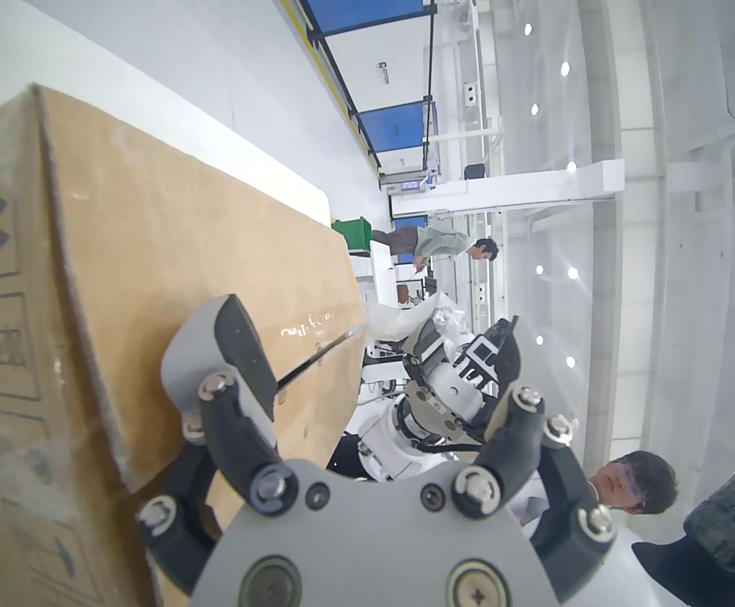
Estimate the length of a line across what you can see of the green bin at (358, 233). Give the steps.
Real size ≈ 22.2 cm
Edge pixels: (351, 220), (351, 250)
Size in pixels = 250 - 220 = 30 px
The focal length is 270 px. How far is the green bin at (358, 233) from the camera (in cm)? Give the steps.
Distance = focal length · real size / size in pixels = 270 · 22.2 / 30 = 199.8 cm
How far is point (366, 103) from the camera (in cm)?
350.3
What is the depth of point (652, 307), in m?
3.850
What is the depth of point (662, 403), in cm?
382.3
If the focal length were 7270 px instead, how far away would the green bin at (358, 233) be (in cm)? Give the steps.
Distance = focal length · real size / size in pixels = 7270 · 22.2 / 30 = 5379.8 cm
